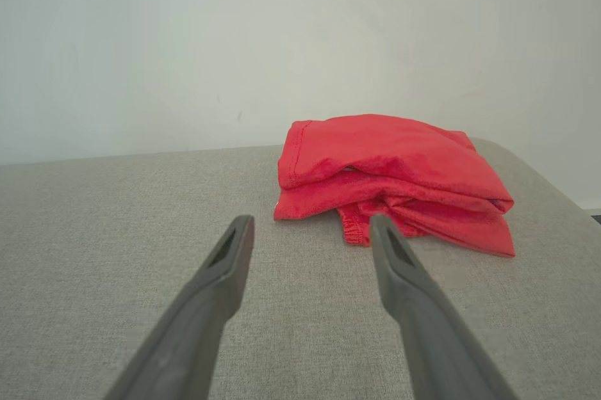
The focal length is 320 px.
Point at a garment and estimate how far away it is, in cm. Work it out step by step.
Position in the image: (393, 172)
Endpoints: (278, 173), (506, 190)
Size in the image = √((506 - 278)² + (190 - 173)²) = 229 px
Real size ≈ 19.6 cm
Distance from the camera = focal length × real size / size in the image = 320 × 19.6 / 229 = 27.4 cm
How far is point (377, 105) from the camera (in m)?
0.594
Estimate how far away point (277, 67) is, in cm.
54.9
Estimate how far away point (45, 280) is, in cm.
25.1
